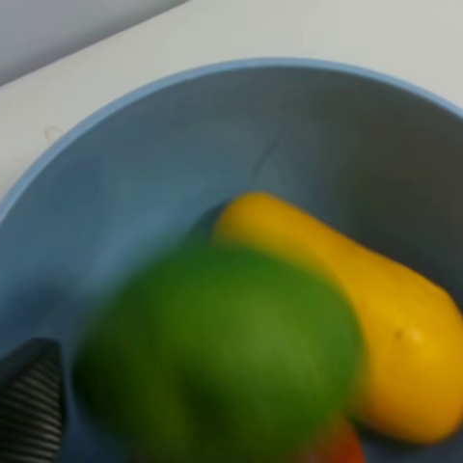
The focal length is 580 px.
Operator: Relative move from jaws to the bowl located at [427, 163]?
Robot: 5.6 cm to the right; 2.1 cm up; 8.8 cm forward
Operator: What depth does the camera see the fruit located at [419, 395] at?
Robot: Approx. 16.6 cm
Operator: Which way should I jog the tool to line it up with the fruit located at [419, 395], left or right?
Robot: Right
